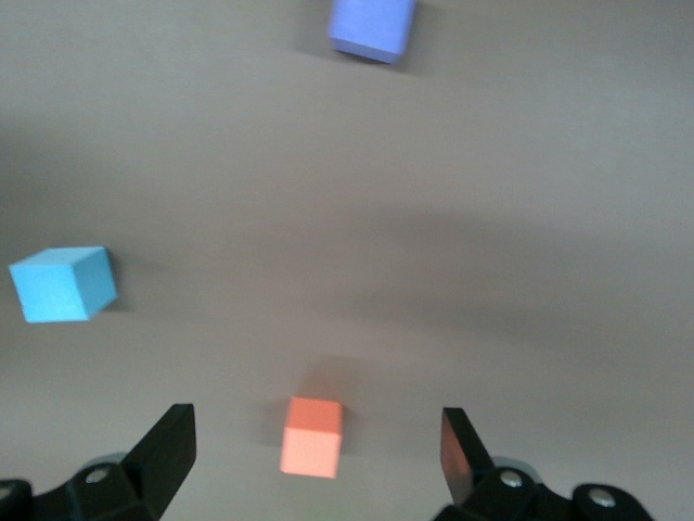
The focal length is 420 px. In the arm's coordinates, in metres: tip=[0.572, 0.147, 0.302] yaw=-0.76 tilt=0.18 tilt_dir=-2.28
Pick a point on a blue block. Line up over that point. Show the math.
Blue block: at (63, 284)
Going straight down, the gripper lands at: (333, 234)
Offset right in the picture ≈ -0.267 m
Offset up in the picture ≈ -0.033 m
Picture right, in the arm's axes = (cos(yaw), sin(yaw)) = (cos(-0.76), sin(-0.76)) = (0.725, -0.689)
Picture up, in the arm's axes = (-sin(yaw), cos(yaw)) = (0.689, 0.725)
Move = offset right × picture right + offset up × picture up = -0.267 × (0.725, -0.689) + (-0.033) × (0.689, 0.725) = (-0.216, 0.160) m
New position = tip + move = (0.572, 0.147) + (-0.216, 0.160) = (0.356, 0.307) m
Length of the move = √((-0.216)² + 0.160²) = 0.269 m
Lined up to begin with (within 0.02 m)? 0.269 ≥ 0.02, so no
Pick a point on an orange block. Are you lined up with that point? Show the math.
Orange block: at (311, 442)
Going straight down, the gripper lands at: (333, 234)
Offset right in the picture ≈ -0.030 m
Offset up in the picture ≈ -0.227 m
Picture right, in the arm's axes = (cos(yaw), sin(yaw)) = (cos(-0.76), sin(-0.76)) = (0.725, -0.689)
Picture up, in the arm's axes = (-sin(yaw), cos(yaw)) = (0.689, 0.725)
Move = offset right × picture right + offset up × picture up = -0.030 × (0.725, -0.689) + (-0.227) × (0.689, 0.725) = (-0.178, -0.144) m
New position = tip + move = (0.572, 0.147) + (-0.178, -0.144) = (0.394, 0.003) m
Length of the move = √((-0.178)² + (-0.144)²) = 0.229 m
Lined up (within 0.02 m)? 0.229 ≥ 0.02, so no
